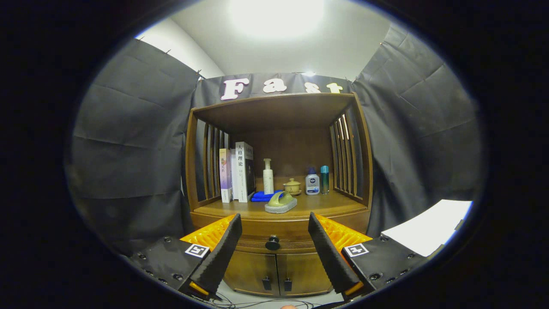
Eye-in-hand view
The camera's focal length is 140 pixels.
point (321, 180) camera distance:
64.1cm
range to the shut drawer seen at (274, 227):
32.5cm
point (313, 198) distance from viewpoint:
52.4cm
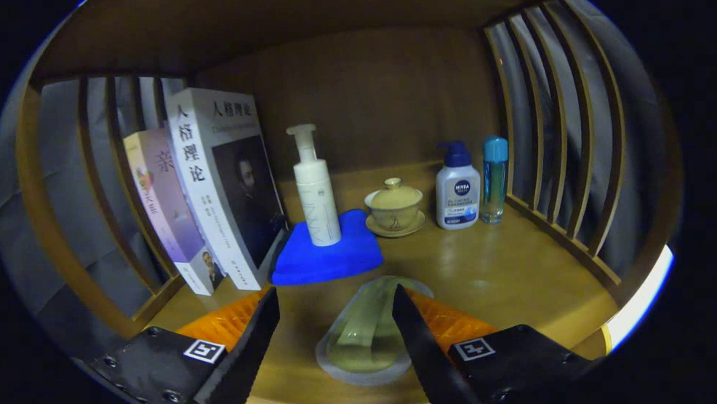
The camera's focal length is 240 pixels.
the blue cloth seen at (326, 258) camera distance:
27.1cm
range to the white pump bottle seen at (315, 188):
28.4cm
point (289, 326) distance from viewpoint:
19.7cm
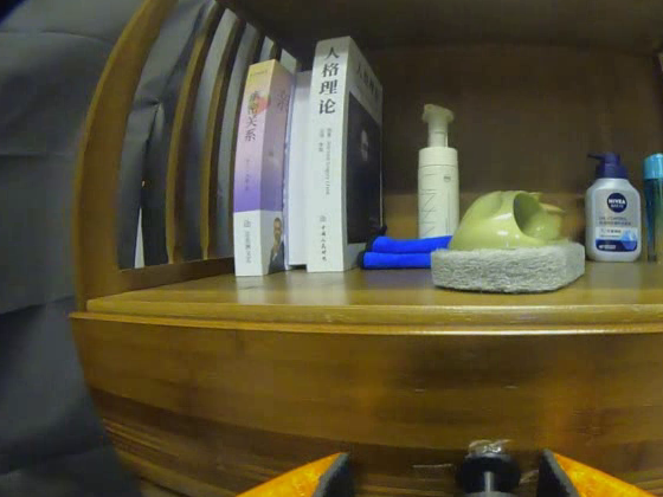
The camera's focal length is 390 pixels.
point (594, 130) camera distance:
44.3cm
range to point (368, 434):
13.7cm
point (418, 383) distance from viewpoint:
13.0cm
